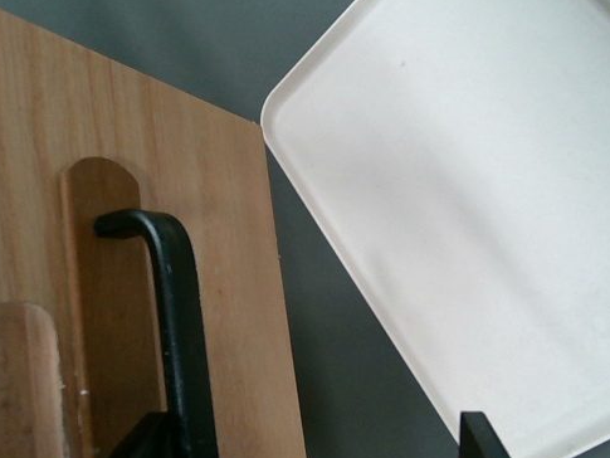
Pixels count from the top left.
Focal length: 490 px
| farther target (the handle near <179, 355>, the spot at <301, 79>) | The spot at <301, 79> |
